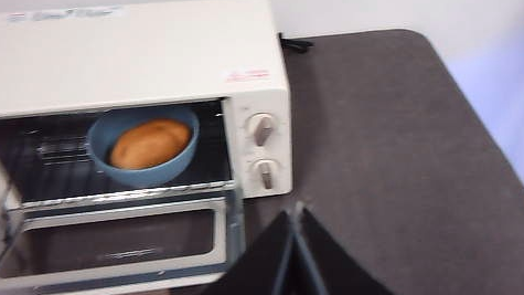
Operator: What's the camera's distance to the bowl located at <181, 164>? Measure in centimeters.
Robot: Roughly 58.7 cm.
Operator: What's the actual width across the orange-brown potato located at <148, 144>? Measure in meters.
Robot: About 0.051 m.
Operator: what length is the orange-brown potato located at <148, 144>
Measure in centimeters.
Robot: Roughly 10.0 cm.
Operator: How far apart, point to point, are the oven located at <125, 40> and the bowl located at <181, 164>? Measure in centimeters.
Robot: Straight line: 16.1 cm.
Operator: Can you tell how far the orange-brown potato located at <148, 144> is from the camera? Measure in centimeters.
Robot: About 57.1 cm from the camera.
